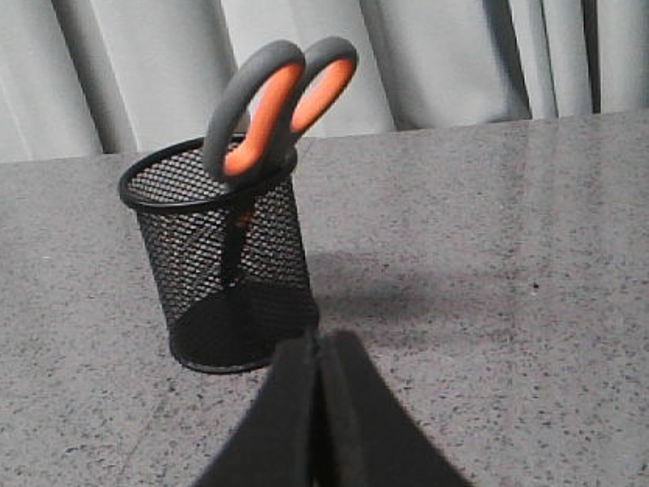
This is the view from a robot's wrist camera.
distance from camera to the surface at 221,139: 29.6cm.
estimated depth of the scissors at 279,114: 30.9cm.
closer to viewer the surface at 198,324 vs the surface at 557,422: The surface at 557,422.
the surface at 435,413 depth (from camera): 33.5cm.
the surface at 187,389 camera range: 37.9cm.
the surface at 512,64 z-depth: 64.7cm.
